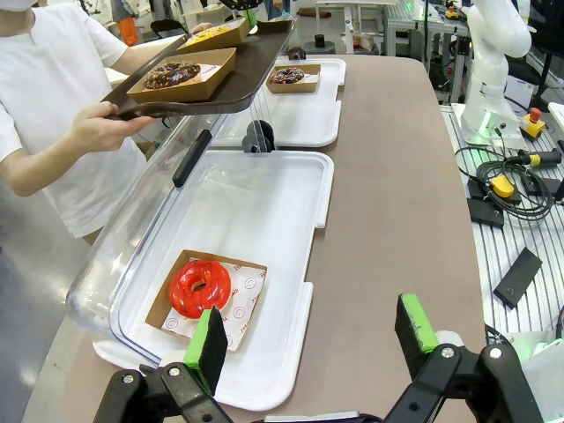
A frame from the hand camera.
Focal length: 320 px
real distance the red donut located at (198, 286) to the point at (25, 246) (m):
2.306
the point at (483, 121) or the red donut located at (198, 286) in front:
red donut located at (198, 286)
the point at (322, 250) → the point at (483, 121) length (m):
0.710
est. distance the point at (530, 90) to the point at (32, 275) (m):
3.634
